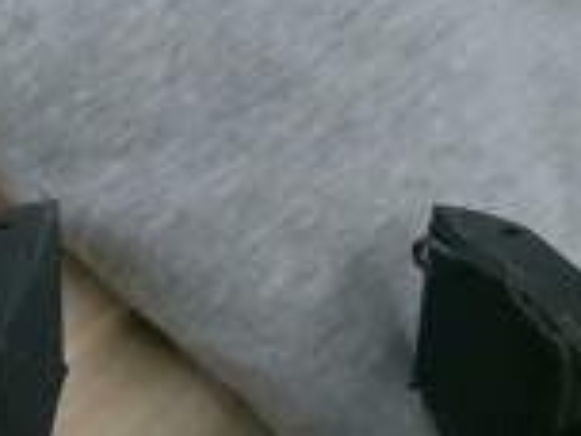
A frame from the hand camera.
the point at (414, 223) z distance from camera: 13.3 centimeters
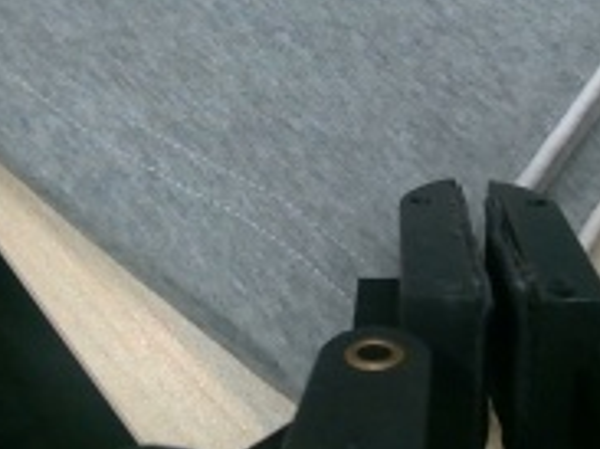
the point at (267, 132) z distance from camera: 13.9 centimeters
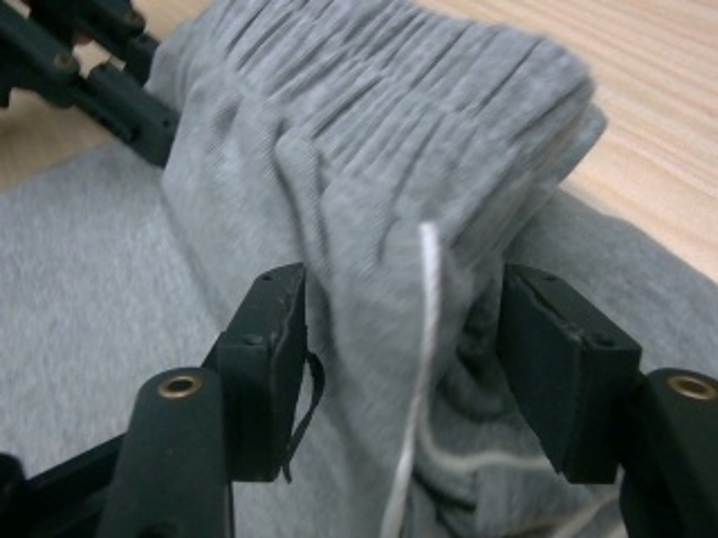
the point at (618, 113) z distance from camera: 17.2 centimeters
